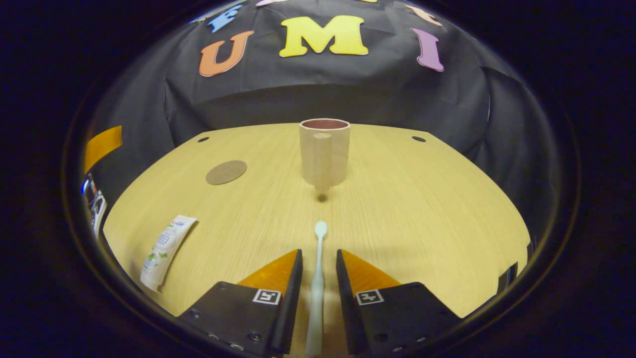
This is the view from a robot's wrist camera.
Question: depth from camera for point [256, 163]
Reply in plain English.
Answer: Relative to the camera, point [256, 163] sits at a depth of 32.5 cm.

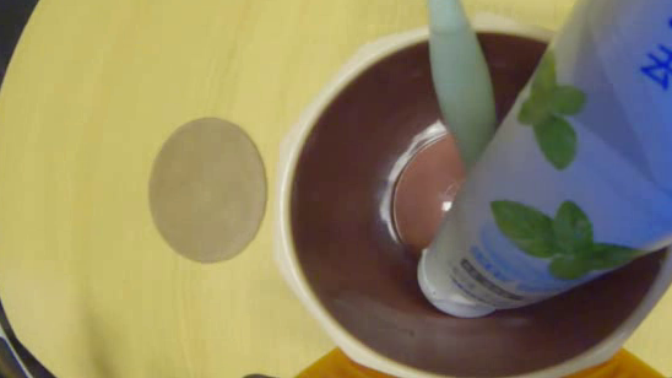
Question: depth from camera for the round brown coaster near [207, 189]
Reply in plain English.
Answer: Relative to the camera, the round brown coaster near [207, 189] sits at a depth of 26.5 cm.

